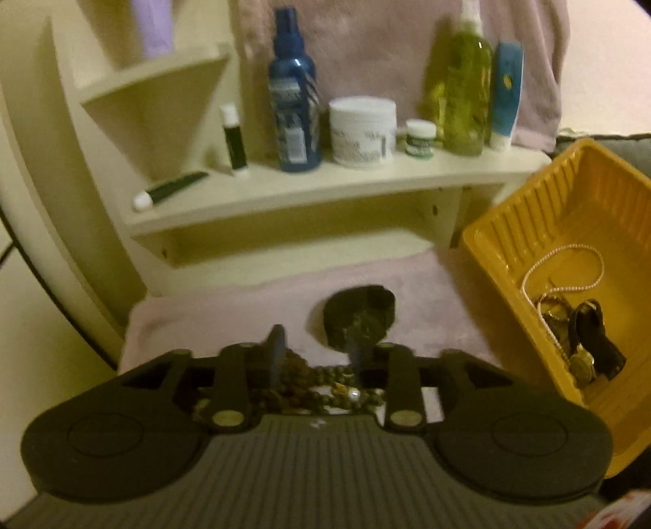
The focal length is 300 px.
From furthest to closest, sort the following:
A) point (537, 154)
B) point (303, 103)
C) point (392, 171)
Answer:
point (537, 154)
point (392, 171)
point (303, 103)

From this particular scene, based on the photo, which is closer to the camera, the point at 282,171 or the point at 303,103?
the point at 303,103

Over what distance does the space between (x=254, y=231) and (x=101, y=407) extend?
0.308 m

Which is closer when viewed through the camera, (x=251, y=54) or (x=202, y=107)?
(x=251, y=54)

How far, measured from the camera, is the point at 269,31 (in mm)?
211

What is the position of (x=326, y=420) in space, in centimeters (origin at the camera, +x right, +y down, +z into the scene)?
(0.2, 3.6, 6.0)

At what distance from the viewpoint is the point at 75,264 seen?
32.0 cm

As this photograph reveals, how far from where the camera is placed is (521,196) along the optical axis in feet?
0.803

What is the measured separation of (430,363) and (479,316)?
0.179 m

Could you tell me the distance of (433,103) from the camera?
0.276m

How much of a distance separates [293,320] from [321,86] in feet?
0.701

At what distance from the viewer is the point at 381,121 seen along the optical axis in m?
0.234

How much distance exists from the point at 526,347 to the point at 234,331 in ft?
0.809

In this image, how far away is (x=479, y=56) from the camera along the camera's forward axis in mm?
214

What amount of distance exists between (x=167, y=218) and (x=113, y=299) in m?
0.257

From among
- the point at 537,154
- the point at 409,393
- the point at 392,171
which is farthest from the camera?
the point at 537,154

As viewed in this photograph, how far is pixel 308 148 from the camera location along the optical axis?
247 mm

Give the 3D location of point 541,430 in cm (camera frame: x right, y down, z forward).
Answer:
(4.9, 3.8, 4.5)

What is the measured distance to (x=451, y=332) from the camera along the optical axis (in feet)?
0.733

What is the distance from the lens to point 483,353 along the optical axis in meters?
0.203

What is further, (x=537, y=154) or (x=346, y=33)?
(x=537, y=154)

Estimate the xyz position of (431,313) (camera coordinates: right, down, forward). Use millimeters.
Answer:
(95, 46, 242)

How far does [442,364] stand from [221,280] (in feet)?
0.858
